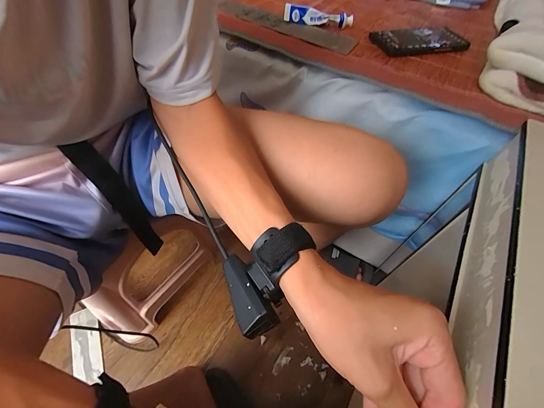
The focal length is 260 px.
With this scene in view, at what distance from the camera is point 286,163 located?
28.5cm

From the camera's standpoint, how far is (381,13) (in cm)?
57.0

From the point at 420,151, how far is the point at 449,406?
1.072 ft

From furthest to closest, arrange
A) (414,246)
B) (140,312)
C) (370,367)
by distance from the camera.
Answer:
(140,312) > (414,246) > (370,367)

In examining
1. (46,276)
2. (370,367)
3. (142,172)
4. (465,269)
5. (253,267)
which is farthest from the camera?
(142,172)

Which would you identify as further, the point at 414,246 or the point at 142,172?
the point at 414,246

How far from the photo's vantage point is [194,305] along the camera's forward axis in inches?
26.87

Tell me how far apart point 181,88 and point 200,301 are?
575 millimetres

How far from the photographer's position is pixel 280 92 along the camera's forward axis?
467 mm

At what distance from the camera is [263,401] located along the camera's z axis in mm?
579

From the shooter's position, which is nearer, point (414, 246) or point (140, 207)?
point (140, 207)

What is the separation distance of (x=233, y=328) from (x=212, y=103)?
565mm

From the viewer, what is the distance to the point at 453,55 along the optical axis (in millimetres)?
453

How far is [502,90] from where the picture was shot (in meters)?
0.365

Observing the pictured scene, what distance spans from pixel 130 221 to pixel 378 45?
1.648 ft

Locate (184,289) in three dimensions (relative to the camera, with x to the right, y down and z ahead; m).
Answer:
(-0.234, 0.231, 0.702)

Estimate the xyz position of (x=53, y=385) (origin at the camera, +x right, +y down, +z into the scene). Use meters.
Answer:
(-0.147, 0.122, 0.176)

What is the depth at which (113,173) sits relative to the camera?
355mm

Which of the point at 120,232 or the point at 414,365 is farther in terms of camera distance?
the point at 120,232

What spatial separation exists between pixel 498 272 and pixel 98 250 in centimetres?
47.2

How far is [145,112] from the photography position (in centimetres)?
35.3

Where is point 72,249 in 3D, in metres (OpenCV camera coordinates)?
(-0.259, 0.059, 0.340)

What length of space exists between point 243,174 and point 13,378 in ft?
0.681
